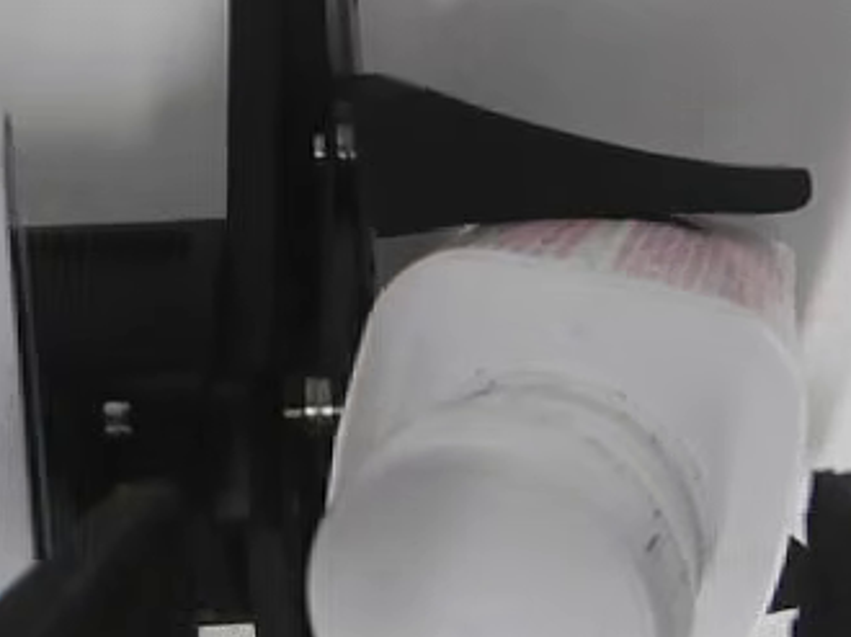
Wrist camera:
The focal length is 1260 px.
<question>Of left or right, which half of the picture lacks the bottle located at x=568, y=480?</question>
<answer>left</answer>
<question>For someone facing the lens head-on, which arm, left or right, would have to reach across their body to touch the bottle located at x=568, y=480?</question>
<answer>right</answer>
